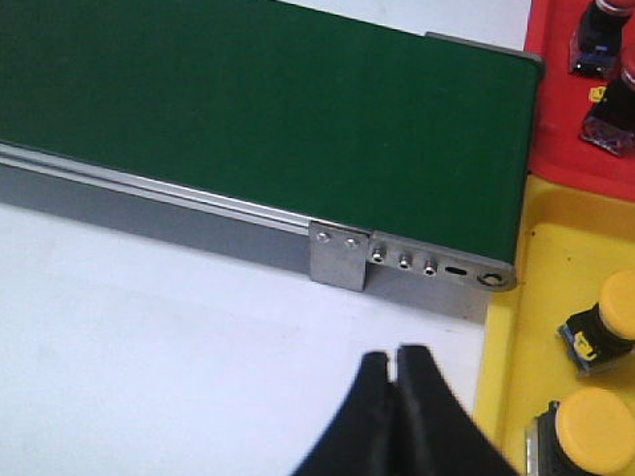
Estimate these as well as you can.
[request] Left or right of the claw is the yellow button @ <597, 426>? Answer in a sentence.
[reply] To center on the yellow button @ <597, 426>, the arm must translate right.
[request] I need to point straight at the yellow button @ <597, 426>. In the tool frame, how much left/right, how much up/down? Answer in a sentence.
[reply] The sideways and vertical offset from the gripper's axis to the yellow button @ <597, 426> is 8.8 cm right and 11.8 cm down.
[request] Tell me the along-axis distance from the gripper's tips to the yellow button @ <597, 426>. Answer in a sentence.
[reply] For the fingertips to be even with the yellow button @ <597, 426>, the arm must advance 14.6 cm.
